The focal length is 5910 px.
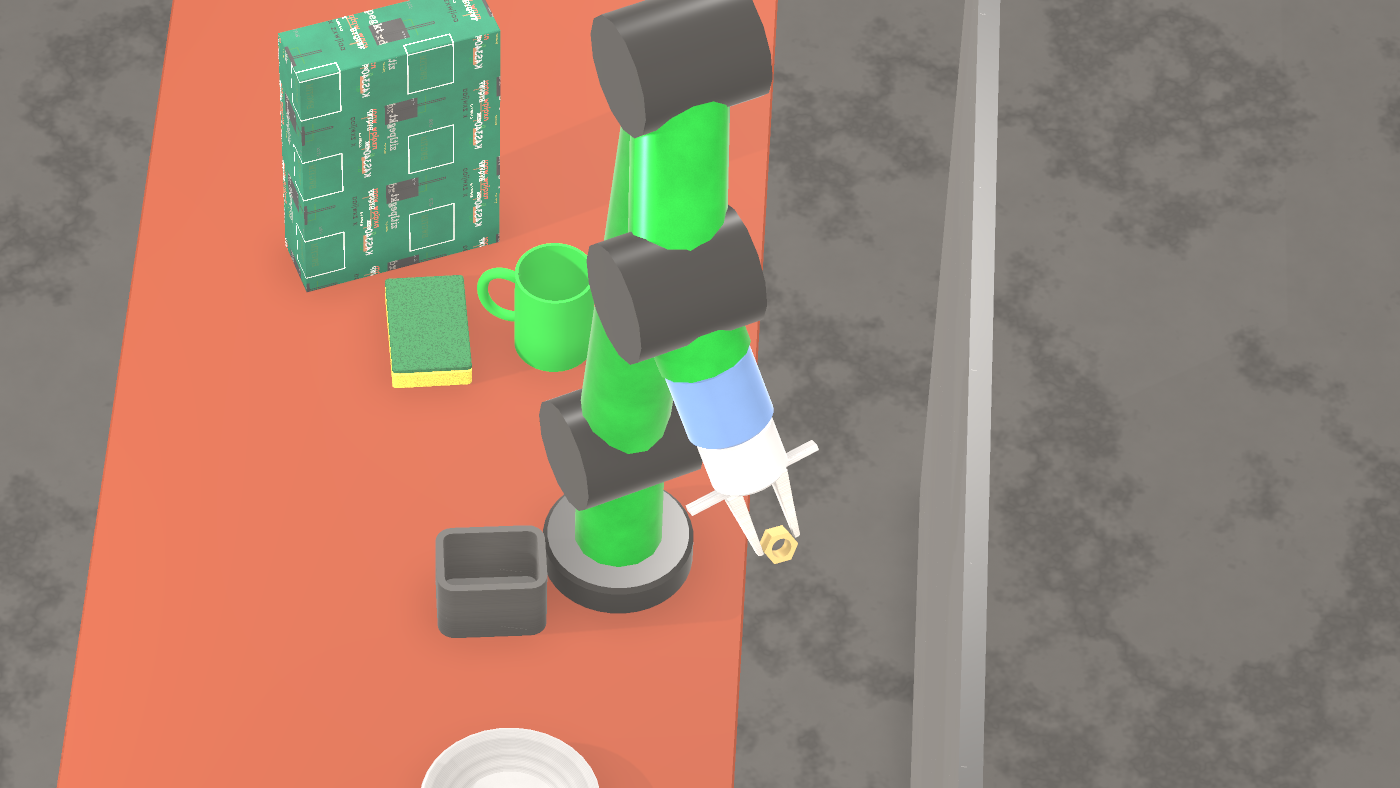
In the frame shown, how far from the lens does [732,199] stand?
5504 mm

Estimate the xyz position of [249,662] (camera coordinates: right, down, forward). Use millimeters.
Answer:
(-392, 233, 5139)

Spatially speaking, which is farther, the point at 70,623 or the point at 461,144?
the point at 70,623

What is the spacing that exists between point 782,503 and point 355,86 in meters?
0.691

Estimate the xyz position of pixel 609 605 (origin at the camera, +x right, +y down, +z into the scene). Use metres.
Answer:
(-0.079, 0.185, 5.172)

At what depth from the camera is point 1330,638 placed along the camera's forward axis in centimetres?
623.7

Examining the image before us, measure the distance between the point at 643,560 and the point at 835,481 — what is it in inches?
46.94

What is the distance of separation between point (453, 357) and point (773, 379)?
3.778 feet

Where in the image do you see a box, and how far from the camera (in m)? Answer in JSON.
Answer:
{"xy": [390, 138], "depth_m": 5.298}

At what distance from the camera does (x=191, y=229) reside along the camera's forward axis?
5.460 m

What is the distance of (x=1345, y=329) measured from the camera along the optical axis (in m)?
6.516

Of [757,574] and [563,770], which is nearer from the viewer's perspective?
[563,770]

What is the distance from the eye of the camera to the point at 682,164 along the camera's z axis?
4600 mm

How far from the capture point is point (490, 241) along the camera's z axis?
5.455m

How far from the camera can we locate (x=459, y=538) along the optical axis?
203.10 inches

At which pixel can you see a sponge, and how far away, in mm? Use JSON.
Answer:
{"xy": [428, 331], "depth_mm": 5353}

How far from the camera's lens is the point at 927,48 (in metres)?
6.772

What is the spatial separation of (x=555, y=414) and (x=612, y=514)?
11.4 centimetres

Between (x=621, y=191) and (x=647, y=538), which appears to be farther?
(x=647, y=538)
